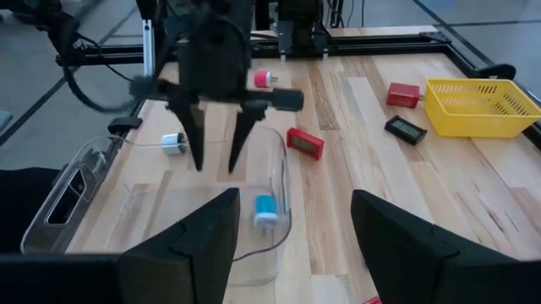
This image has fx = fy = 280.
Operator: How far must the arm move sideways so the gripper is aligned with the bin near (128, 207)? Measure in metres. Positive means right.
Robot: -0.222
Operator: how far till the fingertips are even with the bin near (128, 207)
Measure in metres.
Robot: 0.255
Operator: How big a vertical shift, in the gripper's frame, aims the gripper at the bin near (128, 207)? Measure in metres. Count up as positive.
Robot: -0.161
